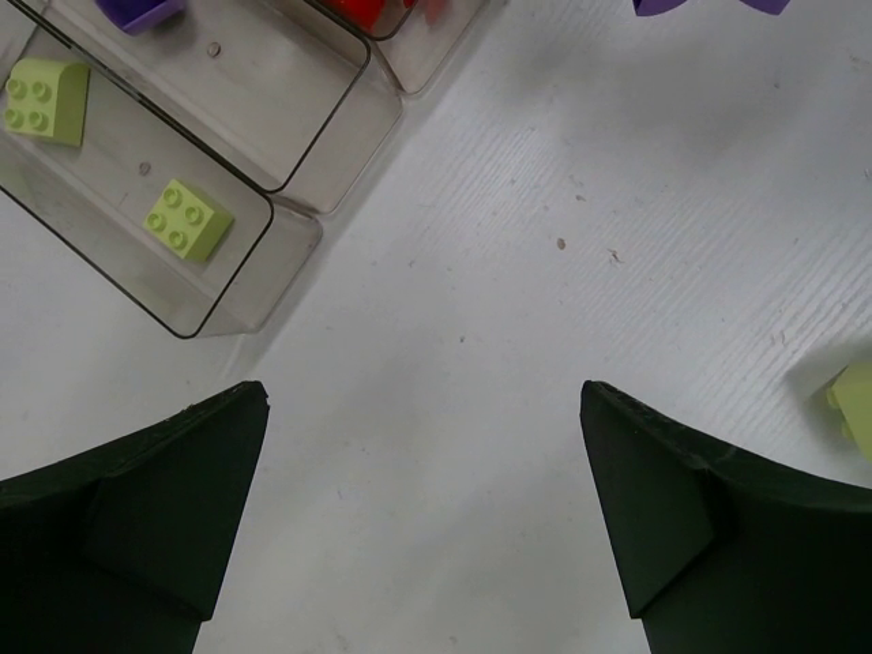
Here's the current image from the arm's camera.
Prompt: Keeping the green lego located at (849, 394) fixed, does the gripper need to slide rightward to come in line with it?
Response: Yes.

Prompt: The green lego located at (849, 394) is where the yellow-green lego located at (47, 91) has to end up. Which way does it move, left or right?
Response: Right.

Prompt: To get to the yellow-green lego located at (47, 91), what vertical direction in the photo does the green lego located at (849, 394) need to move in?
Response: Up.

